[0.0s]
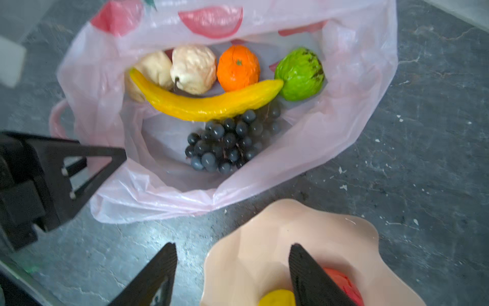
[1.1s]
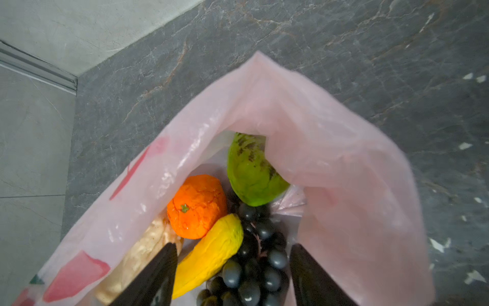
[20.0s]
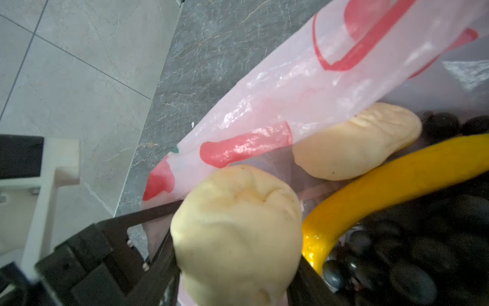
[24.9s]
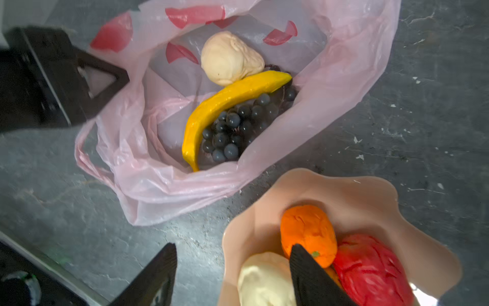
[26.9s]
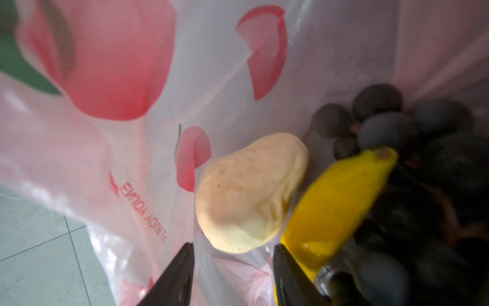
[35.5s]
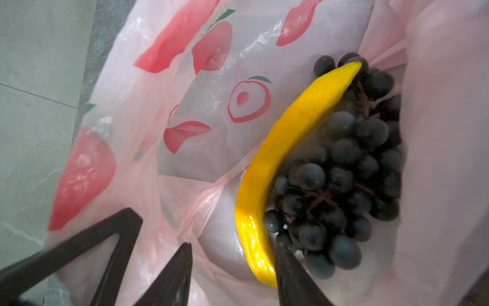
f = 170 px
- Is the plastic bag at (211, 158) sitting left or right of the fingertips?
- left
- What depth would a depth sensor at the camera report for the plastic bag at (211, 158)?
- 20.9 cm
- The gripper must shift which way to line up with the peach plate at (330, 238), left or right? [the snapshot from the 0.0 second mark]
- right
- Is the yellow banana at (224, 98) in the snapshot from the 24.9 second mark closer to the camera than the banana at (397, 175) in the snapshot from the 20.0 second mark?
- no
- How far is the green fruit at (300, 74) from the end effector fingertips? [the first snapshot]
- 21.3 cm
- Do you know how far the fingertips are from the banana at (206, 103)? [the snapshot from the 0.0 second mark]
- 20.1 cm
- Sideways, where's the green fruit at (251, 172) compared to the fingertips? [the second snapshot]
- right: 1.6 cm
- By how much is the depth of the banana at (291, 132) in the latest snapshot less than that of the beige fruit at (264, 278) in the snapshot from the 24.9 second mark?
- 4.1 cm
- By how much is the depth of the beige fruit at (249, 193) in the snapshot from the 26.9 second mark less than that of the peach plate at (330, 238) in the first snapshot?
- 12.3 cm
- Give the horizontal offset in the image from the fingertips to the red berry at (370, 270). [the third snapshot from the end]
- right: 14.0 cm
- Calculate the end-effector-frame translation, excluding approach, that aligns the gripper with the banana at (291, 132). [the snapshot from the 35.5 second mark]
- right: 5.0 cm; up: 3.7 cm
